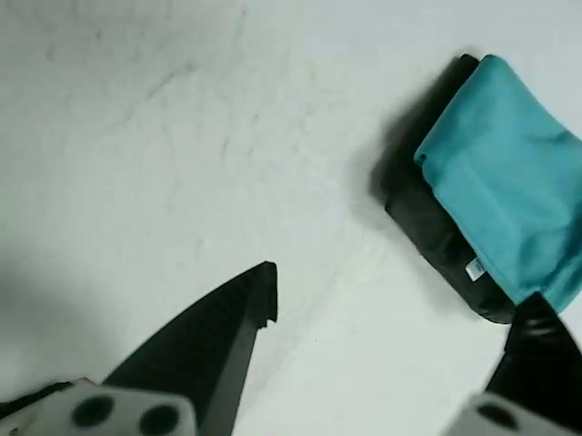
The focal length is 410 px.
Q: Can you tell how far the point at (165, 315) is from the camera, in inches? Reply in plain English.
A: The estimated depth of the point at (165, 315) from the camera is 10.8 inches.
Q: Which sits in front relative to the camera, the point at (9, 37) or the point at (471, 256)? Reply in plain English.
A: Comparing the point at (9, 37) and the point at (471, 256), the smaller distance from the camera belongs to the point at (9, 37).
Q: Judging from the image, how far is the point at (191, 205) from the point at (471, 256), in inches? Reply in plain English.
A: The actual distance between the point at (191, 205) and the point at (471, 256) is close to 8.1 inches.
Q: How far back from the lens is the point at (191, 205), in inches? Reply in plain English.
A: From where the picture was taken, the point at (191, 205) is about 10.9 inches away.
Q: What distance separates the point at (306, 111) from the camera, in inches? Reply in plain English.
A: In camera coordinates, the point at (306, 111) has a depth of 11.7 inches.
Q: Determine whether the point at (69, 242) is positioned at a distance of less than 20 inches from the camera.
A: yes
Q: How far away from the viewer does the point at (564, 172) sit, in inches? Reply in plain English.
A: The camera is separated from the point at (564, 172) by 12.4 inches.
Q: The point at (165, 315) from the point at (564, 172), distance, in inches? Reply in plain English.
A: A straight line from the point at (165, 315) to the point at (564, 172) would be 12.3 inches long.
